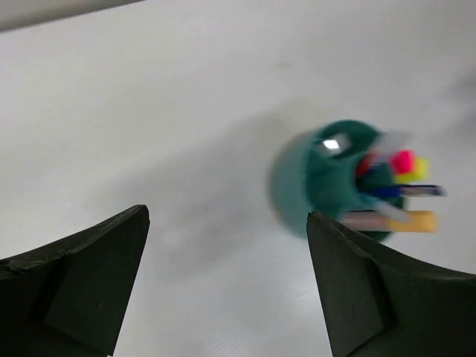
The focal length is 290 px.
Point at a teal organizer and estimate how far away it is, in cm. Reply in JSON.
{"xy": [311, 181], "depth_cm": 35.6}
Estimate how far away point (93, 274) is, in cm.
9.5
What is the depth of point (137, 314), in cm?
32.8
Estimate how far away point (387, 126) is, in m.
0.48
